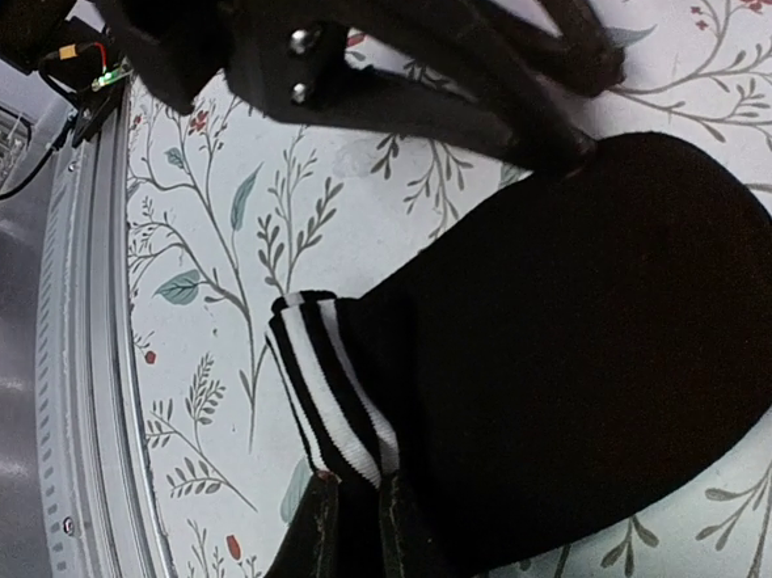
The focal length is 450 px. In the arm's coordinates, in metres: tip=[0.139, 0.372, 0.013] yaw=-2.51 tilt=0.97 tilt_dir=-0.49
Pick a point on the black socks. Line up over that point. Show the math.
Black socks: at (589, 342)
Going straight down, the gripper lands at: (382, 484)
Error right in the picture ≈ 0.053 m
Error up in the picture ≈ 0.027 m
Picture right, in the arm's axes = (cos(yaw), sin(yaw)) = (cos(-2.51), sin(-2.51)) = (-0.807, -0.590)
Picture up, in the arm's axes = (-sin(yaw), cos(yaw)) = (0.590, -0.807)
Move = error right · picture right + error up · picture up = 0.053 · (-0.807, -0.590) + 0.027 · (0.590, -0.807) = (-0.027, -0.053) m
New position = tip + move = (0.139, 0.372) + (-0.027, -0.053) = (0.112, 0.319) m
Length of the move = √((-0.027)² + (-0.053)²) = 0.059 m
Already lined up (within 0.02 m)? 0.059 ≥ 0.02, so no
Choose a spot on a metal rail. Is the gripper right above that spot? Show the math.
Metal rail: at (12, 382)
Going straight down, the gripper lands at: (382, 484)
Error right in the picture ≈ -0.332 m
Error up in the picture ≈ 0.036 m
Picture right, in the arm's axes = (cos(yaw), sin(yaw)) = (cos(-2.51), sin(-2.51)) = (-0.807, -0.590)
Picture up, in the arm's axes = (-sin(yaw), cos(yaw)) = (0.590, -0.807)
Move = error right · picture right + error up · picture up = -0.332 · (-0.807, -0.590) + 0.036 · (0.590, -0.807) = (0.289, 0.167) m
New position = tip + move = (0.139, 0.372) + (0.289, 0.167) = (0.428, 0.539) m
Length of the move = √(0.289² + 0.167²) = 0.334 m
Lined up (within 0.02 m)? 0.334 ≥ 0.02, so no
